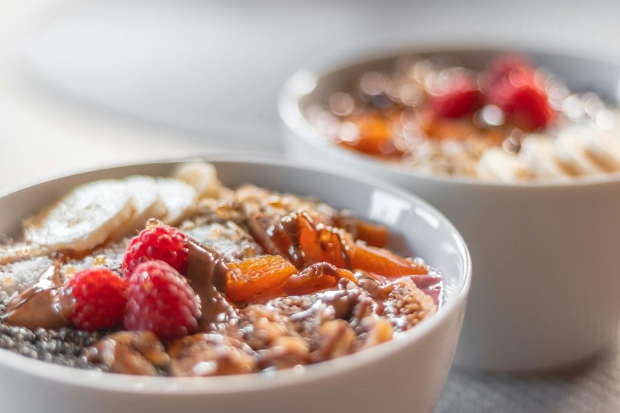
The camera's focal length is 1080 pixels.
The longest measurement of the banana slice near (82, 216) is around 34 mm.
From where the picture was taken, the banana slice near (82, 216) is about 322 mm away.
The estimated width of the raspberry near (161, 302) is 19 mm.
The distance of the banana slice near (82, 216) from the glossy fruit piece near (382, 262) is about 91 mm.
